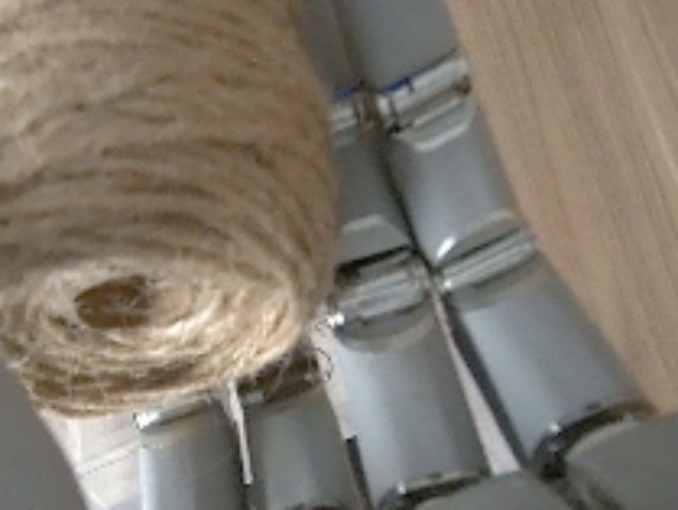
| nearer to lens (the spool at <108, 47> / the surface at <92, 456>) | the spool at <108, 47> |
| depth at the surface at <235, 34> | 9.3 cm |
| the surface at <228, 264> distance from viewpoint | 8.9 cm |
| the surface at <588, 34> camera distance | 45.5 cm |
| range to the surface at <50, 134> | 8.2 cm |
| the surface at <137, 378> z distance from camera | 10.1 cm |
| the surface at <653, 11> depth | 40.9 cm |
